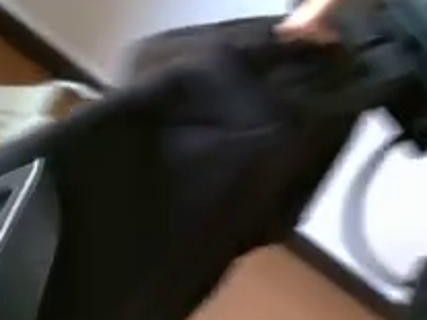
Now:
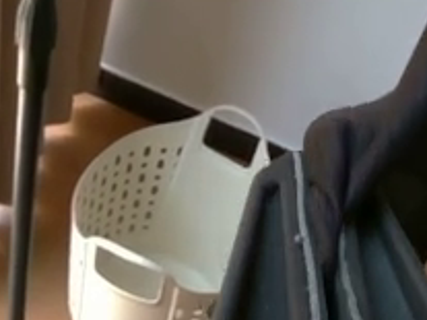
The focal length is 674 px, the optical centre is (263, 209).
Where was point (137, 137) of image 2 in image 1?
out of view
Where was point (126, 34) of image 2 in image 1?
out of view
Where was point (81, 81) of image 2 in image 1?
out of view
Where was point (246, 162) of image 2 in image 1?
hidden
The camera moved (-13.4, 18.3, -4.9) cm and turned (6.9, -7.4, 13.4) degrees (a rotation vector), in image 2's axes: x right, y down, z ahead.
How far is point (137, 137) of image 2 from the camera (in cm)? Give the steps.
In image 1: out of view, so can't triangulate
Depth ≈ 127.3 cm
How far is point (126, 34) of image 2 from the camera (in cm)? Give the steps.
In image 1: out of view, so can't triangulate
Depth ≈ 171.4 cm
